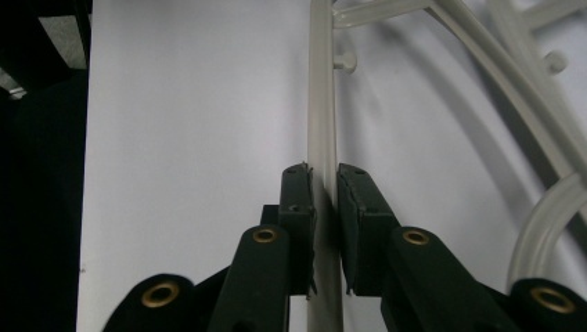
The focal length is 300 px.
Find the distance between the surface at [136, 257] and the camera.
It's roughly 13.6 centimeters from the lens.
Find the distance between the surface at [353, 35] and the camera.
It's roughly 17.2 centimeters from the lens.
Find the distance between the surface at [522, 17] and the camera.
It's roughly 14.6 centimeters from the lens.
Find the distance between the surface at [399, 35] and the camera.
It's roughly 16.6 centimeters from the lens.
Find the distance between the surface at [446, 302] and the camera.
It's roughly 4.5 centimeters from the lens.
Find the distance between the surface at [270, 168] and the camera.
It's roughly 14.6 centimeters from the lens.
